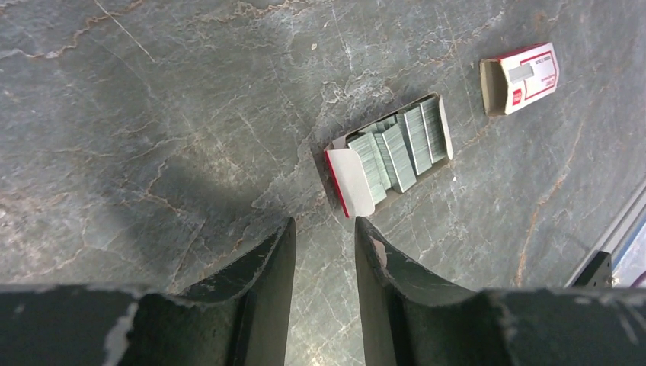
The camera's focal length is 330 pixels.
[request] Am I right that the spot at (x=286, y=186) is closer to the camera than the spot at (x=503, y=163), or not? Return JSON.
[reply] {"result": true}
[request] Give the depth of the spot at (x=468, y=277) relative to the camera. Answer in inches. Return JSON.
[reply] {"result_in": 9.6}
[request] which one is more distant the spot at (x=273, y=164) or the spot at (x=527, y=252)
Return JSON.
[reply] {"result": "spot at (x=527, y=252)"}
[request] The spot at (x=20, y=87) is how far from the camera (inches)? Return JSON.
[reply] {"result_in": 3.9}
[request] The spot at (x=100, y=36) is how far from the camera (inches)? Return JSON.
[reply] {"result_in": 4.2}
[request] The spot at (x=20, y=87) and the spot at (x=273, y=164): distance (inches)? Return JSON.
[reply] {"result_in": 3.4}
